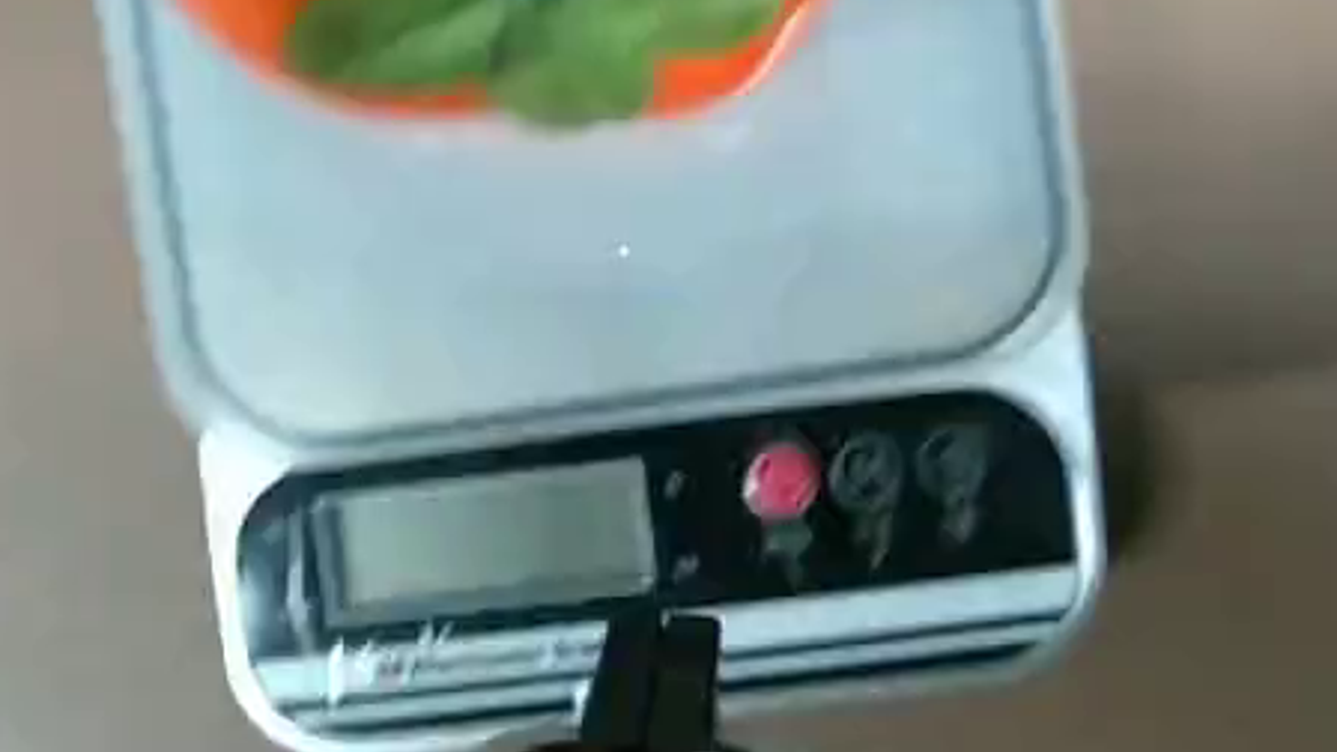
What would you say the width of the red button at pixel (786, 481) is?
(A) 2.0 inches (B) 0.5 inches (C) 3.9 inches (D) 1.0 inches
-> B
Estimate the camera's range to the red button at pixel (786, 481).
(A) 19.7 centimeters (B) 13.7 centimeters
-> A
